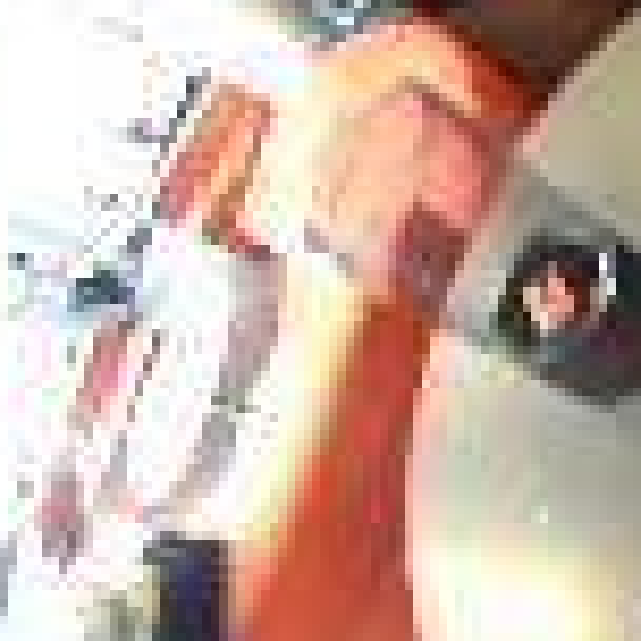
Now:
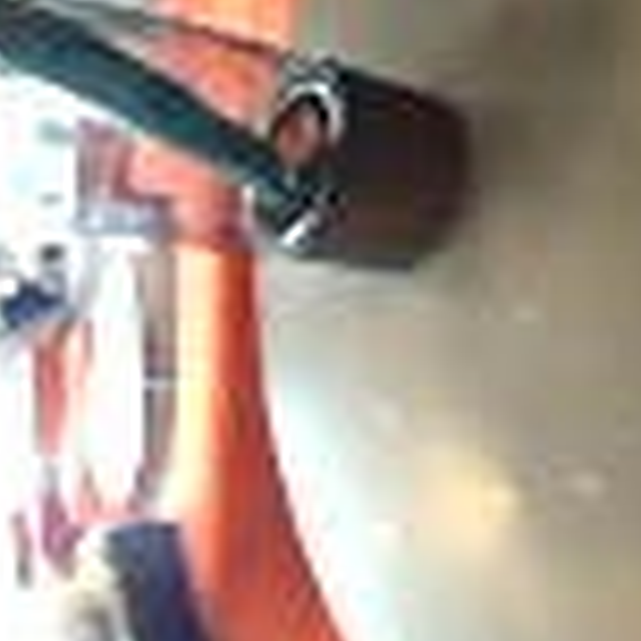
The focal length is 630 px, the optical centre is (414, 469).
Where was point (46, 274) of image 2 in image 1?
[124, 267]
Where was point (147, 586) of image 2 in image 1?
[179, 594]
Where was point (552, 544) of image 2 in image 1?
out of view
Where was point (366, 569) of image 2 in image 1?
out of view
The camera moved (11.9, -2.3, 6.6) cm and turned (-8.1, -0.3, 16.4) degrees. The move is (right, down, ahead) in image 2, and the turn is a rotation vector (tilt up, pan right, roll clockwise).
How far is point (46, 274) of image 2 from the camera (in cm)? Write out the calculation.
In image 1: (124, 267)
Lens distortion: too large to triangulate
Estimated depth ≈ 397.2 cm
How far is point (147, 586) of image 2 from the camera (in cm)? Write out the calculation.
In image 1: (179, 594)
Lens distortion: too large to triangulate
Estimated depth ≈ 106.1 cm
